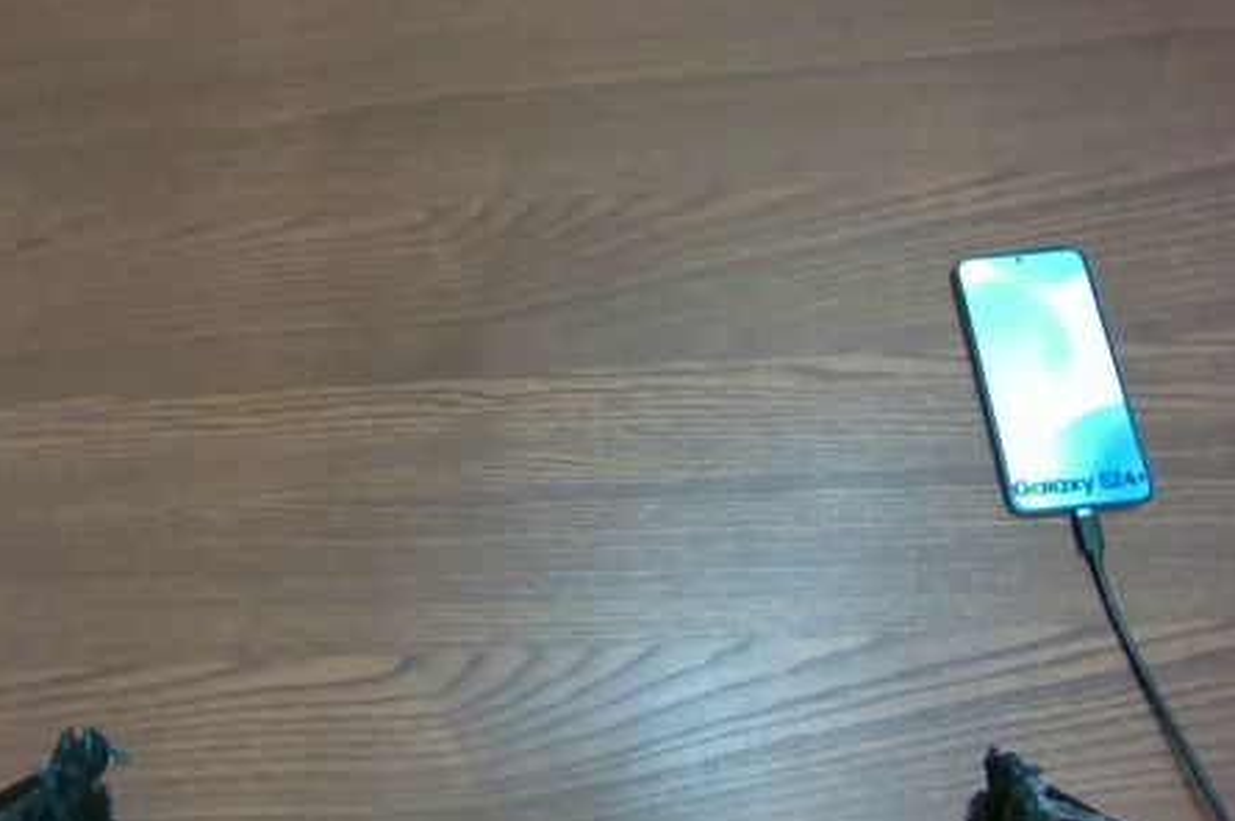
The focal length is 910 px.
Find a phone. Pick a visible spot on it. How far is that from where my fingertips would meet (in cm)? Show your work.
Where the fingertips would meet: at (543, 814), depth ≈ 9.5 cm
Phone: at (1064, 428), depth ≈ 49.5 cm
Forward = object depth - fingertip depth = 49.5 - 9.5 = 40.0 cm
Right of the fingertips ≈ 28.3 cm
Down from the fingertips ≈ -7.1 cm
Distance = sqrt(forward^2 + right^2 + down^2) = sqrt(40.0^2 + 28.3^2 + (-7.1)^2) = 49.5 cm
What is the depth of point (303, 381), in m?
0.544
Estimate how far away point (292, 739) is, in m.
0.478
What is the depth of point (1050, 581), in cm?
47.6
